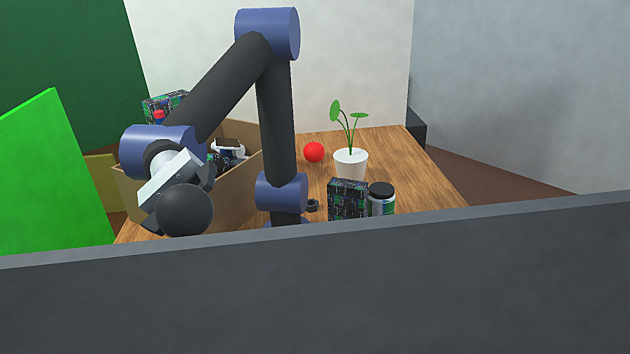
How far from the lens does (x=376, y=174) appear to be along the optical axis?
121.6 cm

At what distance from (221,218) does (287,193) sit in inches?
8.26

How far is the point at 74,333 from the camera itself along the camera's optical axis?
1.299 ft

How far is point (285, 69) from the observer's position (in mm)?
740

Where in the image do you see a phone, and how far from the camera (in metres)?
(227, 144), 1.117 metres

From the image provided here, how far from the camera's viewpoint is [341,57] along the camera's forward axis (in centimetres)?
139.8

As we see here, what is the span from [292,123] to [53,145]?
1008mm

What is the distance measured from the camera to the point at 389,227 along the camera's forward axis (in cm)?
37.0

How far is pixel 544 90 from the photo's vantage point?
8.050ft

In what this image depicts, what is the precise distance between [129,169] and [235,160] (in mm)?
538

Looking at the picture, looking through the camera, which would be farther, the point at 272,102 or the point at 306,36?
the point at 306,36

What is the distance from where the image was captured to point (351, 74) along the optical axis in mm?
1433

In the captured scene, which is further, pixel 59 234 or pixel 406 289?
pixel 59 234

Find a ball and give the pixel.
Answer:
[183,211]

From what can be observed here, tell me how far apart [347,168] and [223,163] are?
0.355 metres

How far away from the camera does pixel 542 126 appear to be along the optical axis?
254.4 centimetres

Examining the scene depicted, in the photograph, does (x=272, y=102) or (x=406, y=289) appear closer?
(x=406, y=289)

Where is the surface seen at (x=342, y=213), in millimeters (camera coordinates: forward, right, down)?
(871, 62, 83)

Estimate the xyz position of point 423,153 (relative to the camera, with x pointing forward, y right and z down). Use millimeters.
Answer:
(1326, 381, -83)

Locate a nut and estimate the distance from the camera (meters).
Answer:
(312, 205), 1.047 meters
